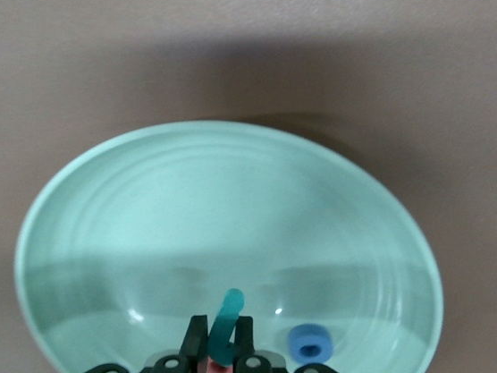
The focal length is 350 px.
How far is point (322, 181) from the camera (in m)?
0.143
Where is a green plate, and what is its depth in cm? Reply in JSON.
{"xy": [115, 256], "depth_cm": 17.8}
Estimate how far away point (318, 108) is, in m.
0.141
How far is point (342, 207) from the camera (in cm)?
14.9
